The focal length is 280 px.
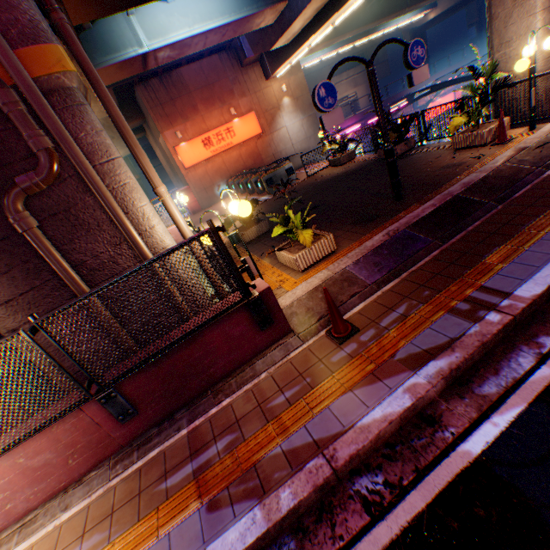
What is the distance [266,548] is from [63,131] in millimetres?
5404

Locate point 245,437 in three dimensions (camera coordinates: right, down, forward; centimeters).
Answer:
(-37, 201, 339)

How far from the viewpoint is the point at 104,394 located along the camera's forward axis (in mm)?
3613

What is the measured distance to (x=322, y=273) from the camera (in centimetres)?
552

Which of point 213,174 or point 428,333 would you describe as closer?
point 428,333

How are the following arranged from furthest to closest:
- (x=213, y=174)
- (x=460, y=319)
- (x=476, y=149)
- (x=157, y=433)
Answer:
(x=213, y=174) > (x=476, y=149) > (x=157, y=433) > (x=460, y=319)

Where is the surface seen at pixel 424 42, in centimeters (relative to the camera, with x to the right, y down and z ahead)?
(2210, -3426, 4053)

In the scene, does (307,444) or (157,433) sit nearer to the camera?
(307,444)

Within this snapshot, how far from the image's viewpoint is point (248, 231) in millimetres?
9188

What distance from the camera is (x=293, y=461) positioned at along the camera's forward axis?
2920 mm

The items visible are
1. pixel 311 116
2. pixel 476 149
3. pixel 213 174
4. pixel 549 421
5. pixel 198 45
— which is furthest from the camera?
pixel 311 116

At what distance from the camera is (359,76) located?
166 ft

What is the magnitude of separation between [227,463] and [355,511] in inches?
57.1

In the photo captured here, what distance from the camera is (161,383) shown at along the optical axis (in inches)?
157

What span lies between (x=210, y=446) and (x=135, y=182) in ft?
13.7

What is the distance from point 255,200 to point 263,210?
11.9 feet

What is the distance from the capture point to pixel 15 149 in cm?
382

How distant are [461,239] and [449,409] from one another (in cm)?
334

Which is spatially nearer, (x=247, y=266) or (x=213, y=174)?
(x=247, y=266)

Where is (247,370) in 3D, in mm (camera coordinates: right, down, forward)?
(-439, 1507, 4324)

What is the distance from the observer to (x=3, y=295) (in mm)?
4191

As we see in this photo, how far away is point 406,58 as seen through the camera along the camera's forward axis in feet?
20.5

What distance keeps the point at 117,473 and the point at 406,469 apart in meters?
3.64
